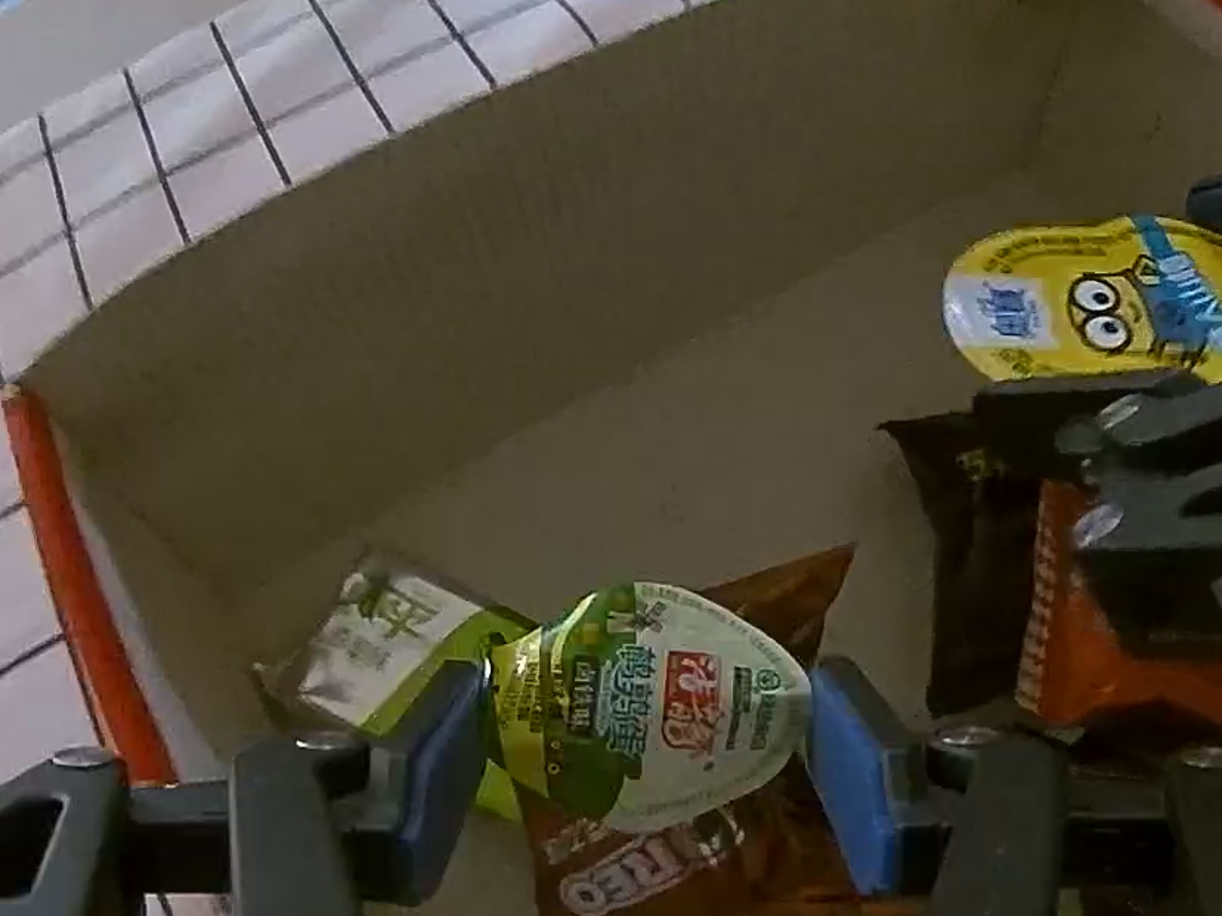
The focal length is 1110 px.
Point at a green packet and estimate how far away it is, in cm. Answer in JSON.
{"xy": [644, 708], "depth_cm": 14.7}
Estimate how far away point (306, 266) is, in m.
0.213
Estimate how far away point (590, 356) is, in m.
0.283
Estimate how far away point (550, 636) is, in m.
0.154
